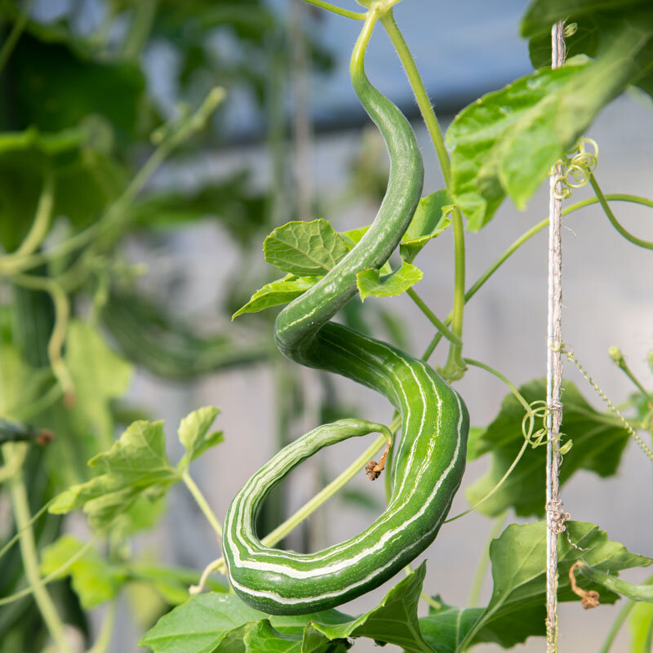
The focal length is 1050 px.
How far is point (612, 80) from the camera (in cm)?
52.2
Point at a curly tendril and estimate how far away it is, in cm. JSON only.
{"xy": [577, 167], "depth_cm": 64.7}
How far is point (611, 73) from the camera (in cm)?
52.5
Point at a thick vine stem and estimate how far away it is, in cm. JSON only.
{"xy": [446, 166], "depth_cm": 61.8}
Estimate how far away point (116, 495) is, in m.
0.78
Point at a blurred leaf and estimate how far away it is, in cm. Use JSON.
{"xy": [490, 136], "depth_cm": 55.6}
